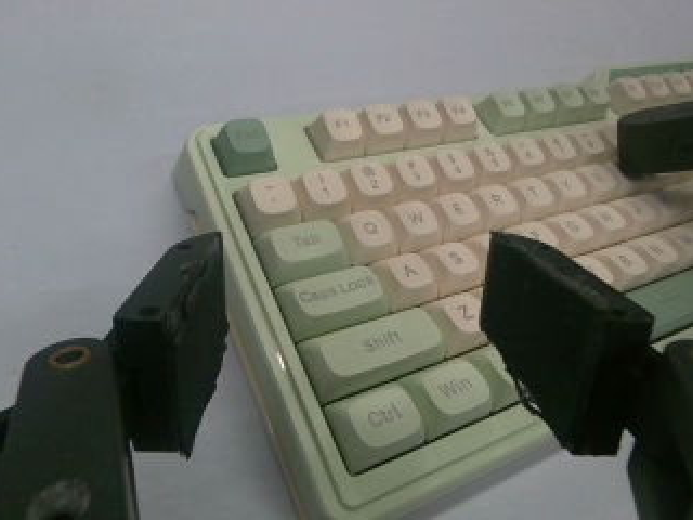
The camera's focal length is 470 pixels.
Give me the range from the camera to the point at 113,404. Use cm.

about 5.8 cm

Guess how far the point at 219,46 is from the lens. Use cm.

about 26.3 cm

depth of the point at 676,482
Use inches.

about 2.5 in

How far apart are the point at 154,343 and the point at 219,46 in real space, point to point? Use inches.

about 9.5 in

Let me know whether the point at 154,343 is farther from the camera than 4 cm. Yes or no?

yes

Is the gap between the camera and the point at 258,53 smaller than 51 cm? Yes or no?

yes

